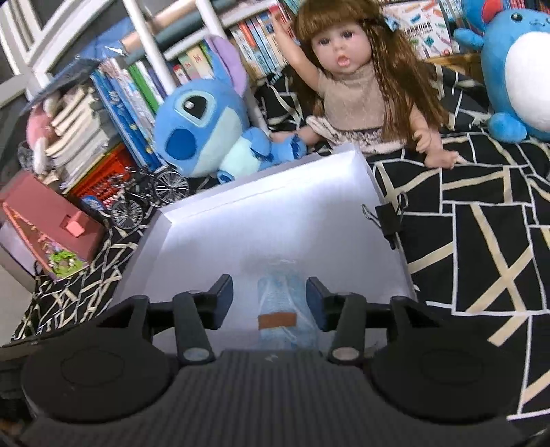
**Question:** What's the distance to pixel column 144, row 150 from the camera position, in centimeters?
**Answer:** 43.7 centimeters, roughly.

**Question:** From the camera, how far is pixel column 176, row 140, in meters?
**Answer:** Roughly 0.295 meters from the viewpoint.

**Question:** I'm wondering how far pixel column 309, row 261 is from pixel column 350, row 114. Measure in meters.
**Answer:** Straight line: 0.192 meters.

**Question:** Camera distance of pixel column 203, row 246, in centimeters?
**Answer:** Roughly 30.9 centimeters.

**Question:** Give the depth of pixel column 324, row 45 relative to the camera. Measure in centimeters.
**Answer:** Approximately 23.2 centimeters.

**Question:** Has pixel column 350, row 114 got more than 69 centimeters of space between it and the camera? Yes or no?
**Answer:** no

